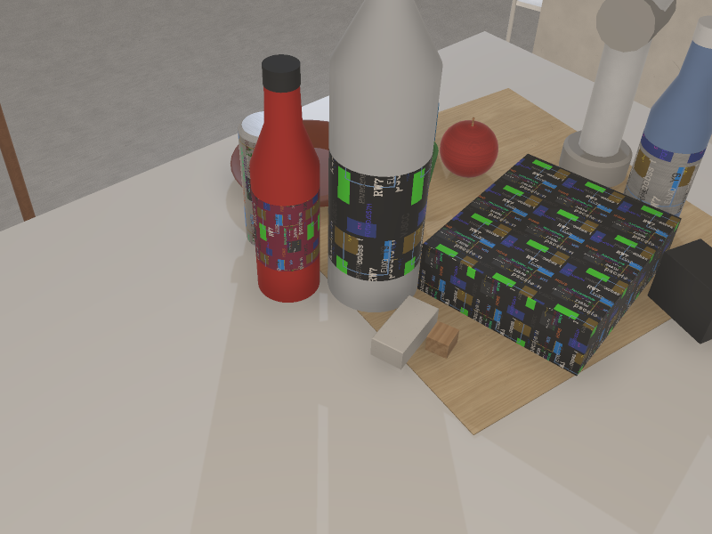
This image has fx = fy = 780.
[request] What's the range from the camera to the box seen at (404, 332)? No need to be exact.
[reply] Roughly 68 cm
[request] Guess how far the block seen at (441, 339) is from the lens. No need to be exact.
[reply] Roughly 68 cm
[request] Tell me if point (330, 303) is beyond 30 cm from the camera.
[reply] Yes
